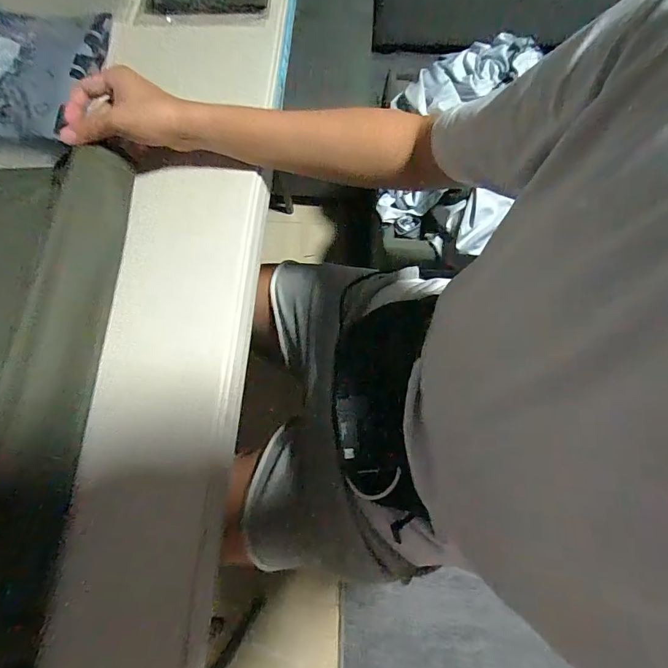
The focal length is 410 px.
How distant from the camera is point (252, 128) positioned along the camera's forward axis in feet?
1.37

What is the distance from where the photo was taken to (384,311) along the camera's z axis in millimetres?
538

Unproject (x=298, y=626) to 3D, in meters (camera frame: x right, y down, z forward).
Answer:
(-0.081, 0.645, 0.972)

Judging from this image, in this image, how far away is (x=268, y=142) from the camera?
0.43 metres

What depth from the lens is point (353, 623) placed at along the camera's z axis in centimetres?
96.2

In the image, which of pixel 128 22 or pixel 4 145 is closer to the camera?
pixel 4 145

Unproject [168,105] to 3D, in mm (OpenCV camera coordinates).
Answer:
(-169, -235, 397)

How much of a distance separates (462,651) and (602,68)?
1121 millimetres

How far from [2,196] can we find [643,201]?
60.3 cm

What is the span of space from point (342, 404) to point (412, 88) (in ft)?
2.56

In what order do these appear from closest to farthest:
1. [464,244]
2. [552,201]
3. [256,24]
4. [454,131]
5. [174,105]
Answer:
[552,201] → [454,131] → [174,105] → [256,24] → [464,244]

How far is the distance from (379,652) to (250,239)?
94.6cm

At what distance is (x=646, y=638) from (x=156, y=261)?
1.609ft

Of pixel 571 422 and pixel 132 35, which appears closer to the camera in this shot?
pixel 571 422

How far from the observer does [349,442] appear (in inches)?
17.66

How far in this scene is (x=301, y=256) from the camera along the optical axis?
4.182 ft

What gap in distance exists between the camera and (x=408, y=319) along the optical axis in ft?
1.71

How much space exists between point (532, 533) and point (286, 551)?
1.116 feet

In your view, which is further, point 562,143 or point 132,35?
point 132,35

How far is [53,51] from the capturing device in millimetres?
471

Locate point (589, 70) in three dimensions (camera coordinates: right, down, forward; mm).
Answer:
(162, -168, 246)

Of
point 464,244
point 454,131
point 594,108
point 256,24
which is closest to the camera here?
point 594,108

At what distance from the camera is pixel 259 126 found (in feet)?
1.37
